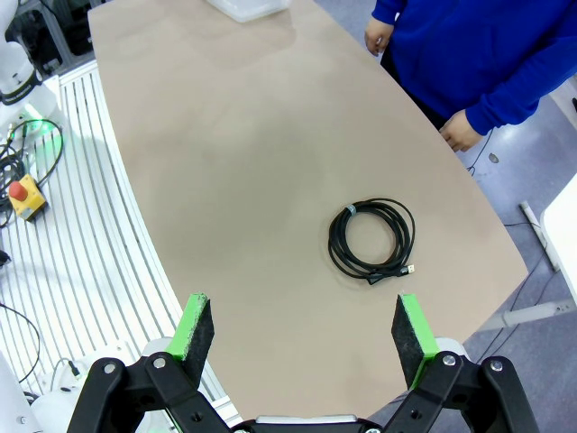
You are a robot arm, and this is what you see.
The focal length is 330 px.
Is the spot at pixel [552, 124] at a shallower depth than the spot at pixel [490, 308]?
No
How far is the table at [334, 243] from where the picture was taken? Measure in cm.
50.9 centimetres
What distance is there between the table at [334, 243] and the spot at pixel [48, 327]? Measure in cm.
61.5 centimetres
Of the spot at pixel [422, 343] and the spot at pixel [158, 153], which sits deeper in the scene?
The spot at pixel [158, 153]
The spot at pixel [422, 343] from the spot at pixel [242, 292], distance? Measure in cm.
39.3 centimetres
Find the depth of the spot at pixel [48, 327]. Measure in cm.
53.1 centimetres
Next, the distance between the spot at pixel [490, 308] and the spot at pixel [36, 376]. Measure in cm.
92.6 centimetres
